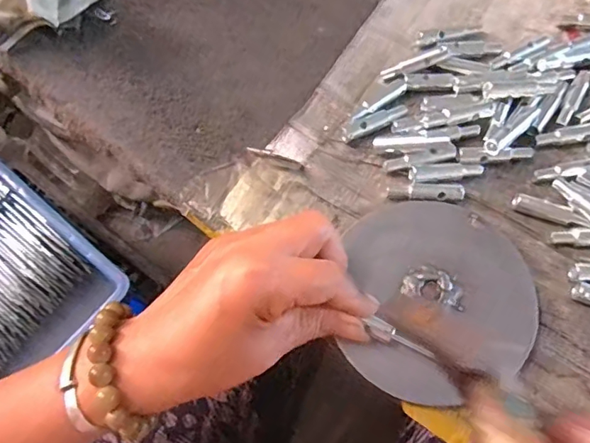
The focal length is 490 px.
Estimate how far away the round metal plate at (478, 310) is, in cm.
30.1
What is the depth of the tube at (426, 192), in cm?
33.1
